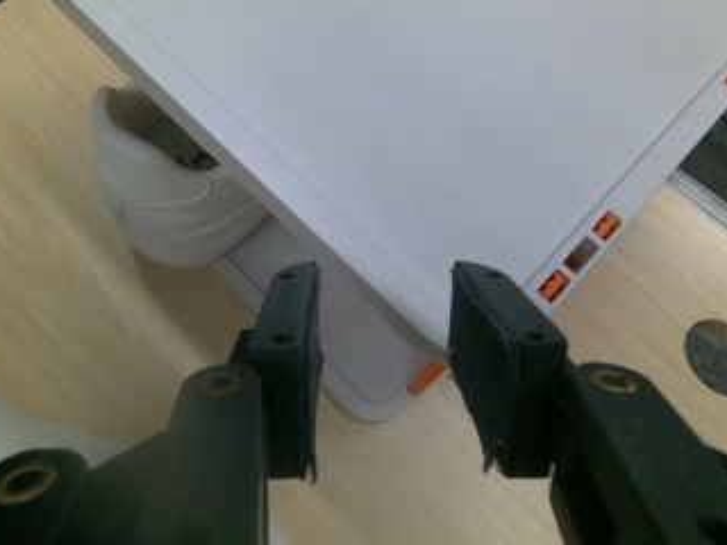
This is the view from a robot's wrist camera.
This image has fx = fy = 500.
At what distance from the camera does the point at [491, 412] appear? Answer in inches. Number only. 3.2
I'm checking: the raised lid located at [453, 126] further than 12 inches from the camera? No
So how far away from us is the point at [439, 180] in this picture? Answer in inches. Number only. 5.6
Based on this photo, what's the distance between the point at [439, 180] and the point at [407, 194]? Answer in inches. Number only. 0.4
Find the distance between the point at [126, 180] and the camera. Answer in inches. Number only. 8.7
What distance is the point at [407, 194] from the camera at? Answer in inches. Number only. 5.5
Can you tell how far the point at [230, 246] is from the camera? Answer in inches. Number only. 11.4
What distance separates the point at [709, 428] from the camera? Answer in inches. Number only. 11.9
